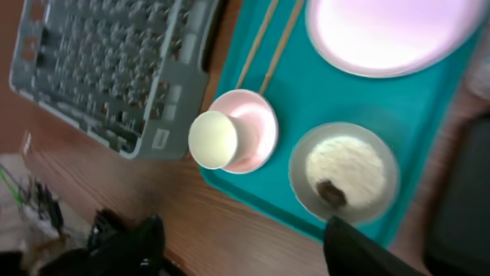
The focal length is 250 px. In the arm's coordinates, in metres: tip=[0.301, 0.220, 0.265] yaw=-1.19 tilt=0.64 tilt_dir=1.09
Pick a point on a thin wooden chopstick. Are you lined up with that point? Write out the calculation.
Thin wooden chopstick: at (262, 27)
Where the gripper would land if lowered straight down: (330, 171)
Offset right in the picture ≈ -0.100 m
Offset up in the picture ≈ 0.219 m
Picture right, in the arm's axes = (cos(yaw), sin(yaw)) = (cos(-1.19), sin(-1.19)) = (0.372, -0.928)
Picture up, in the arm's axes = (-sin(yaw), cos(yaw)) = (0.928, 0.372)
Move = offset right × picture right + offset up × picture up = -0.100 × (0.372, -0.928) + 0.219 × (0.928, 0.372) = (0.166, 0.174) m
Target = tip + move = (0.301, 0.220) + (0.166, 0.174) = (0.467, 0.394) m
Distance to move = √(0.166² + 0.174²) = 0.240 m
Lined up (within 0.02 m)? 0.240 ≥ 0.02, so no
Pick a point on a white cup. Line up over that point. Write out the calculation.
White cup: at (223, 139)
Where the gripper would land if lowered straight down: (330, 171)
Offset right in the picture ≈ -0.121 m
Offset up in the picture ≈ 0.042 m
Picture right, in the arm's axes = (cos(yaw), sin(yaw)) = (cos(-1.19), sin(-1.19)) = (0.372, -0.928)
Picture up, in the arm's axes = (-sin(yaw), cos(yaw)) = (0.928, 0.372)
Move = offset right × picture right + offset up × picture up = -0.121 × (0.372, -0.928) + 0.042 × (0.928, 0.372) = (-0.006, 0.128) m
Target = tip + move = (0.301, 0.220) + (-0.006, 0.128) = (0.295, 0.348) m
Distance to move = √((-0.006)² + 0.128²) = 0.128 m
Lined up to begin with (within 0.02 m)? 0.128 ≥ 0.02, so no
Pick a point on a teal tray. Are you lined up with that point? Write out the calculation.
Teal tray: at (317, 95)
Where the gripper would land if lowered straight down: (330, 171)
Offset right in the picture ≈ -0.018 m
Offset up in the picture ≈ 0.105 m
Picture right, in the arm's axes = (cos(yaw), sin(yaw)) = (cos(-1.19), sin(-1.19)) = (0.372, -0.928)
Picture up, in the arm's axes = (-sin(yaw), cos(yaw)) = (0.928, 0.372)
Move = offset right × picture right + offset up × picture up = -0.018 × (0.372, -0.928) + 0.105 × (0.928, 0.372) = (0.091, 0.056) m
Target = tip + move = (0.301, 0.220) + (0.091, 0.056) = (0.392, 0.276) m
Distance to move = √(0.091² + 0.056²) = 0.107 m
Lined up (within 0.02 m)? 0.107 ≥ 0.02, so no
